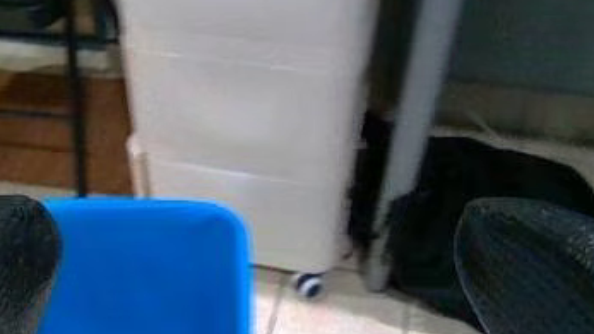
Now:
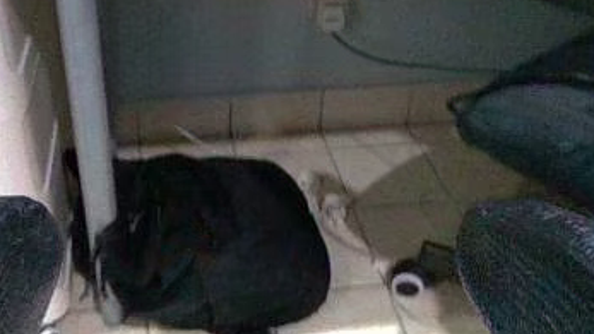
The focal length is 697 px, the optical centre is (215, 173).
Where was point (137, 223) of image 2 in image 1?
[423, 200]
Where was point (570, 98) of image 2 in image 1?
out of view
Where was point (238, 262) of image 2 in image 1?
hidden
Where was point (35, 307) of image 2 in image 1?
on the gripper
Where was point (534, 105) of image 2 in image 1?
out of view
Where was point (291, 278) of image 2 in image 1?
hidden
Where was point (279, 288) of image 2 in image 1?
hidden
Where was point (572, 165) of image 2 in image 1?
out of view
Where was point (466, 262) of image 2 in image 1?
on the gripper
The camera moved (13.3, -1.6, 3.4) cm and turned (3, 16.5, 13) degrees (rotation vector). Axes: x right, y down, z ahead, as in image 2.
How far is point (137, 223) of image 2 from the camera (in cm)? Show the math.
Same point in image 1: (423, 200)
Lens distortion: small
With the camera's turn undone = (423, 200) rotated by (-3, -16.5, -13) degrees = (223, 211)
Disparity in x = 223 - 137 = 86 px
Pixels from centre = 223 - 215 = 8 px
Depth = (focal length × move right - pixels from centre × move ahead) / disparity = (697 × 13.3 - 8 × 3.4) / 86 = (9270.1 - 27.2) / 86 = 9242.9 / 86 = 107.5 cm
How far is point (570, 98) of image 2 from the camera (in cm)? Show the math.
Same point in image 1: out of view, so can't triangulate
Estimated depth ≈ 78.7 cm
